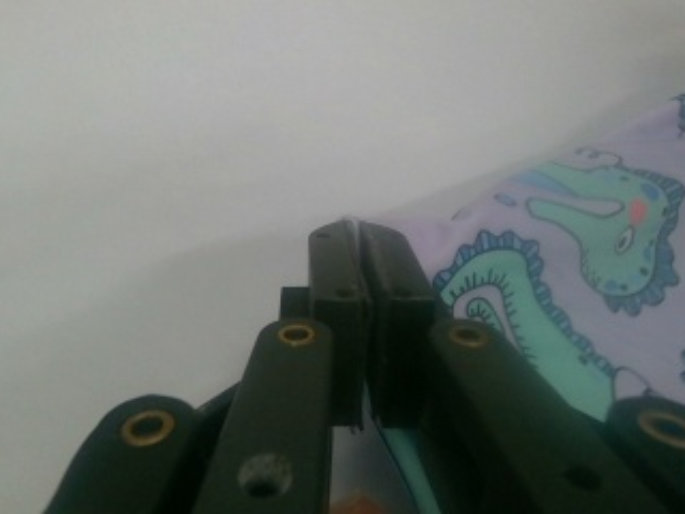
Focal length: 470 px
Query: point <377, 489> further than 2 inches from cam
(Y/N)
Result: Y
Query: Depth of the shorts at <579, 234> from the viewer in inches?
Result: 7 inches
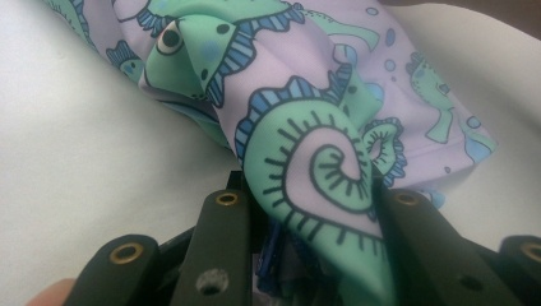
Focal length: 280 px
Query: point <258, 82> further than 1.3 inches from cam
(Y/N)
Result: Y
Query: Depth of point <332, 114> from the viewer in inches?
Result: 3 inches
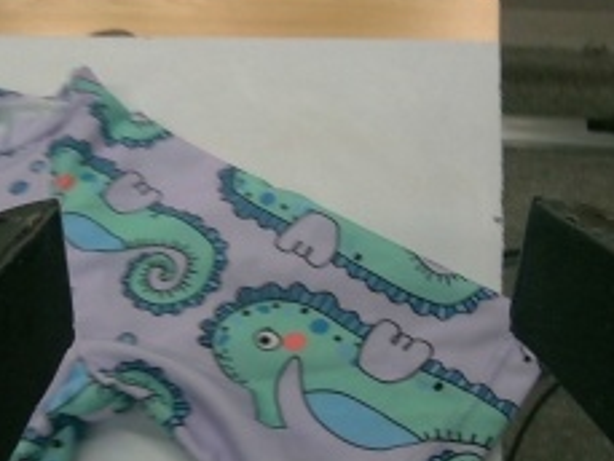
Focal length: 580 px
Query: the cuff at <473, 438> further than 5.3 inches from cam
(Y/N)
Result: Y
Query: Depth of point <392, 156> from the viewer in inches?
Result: 10 inches
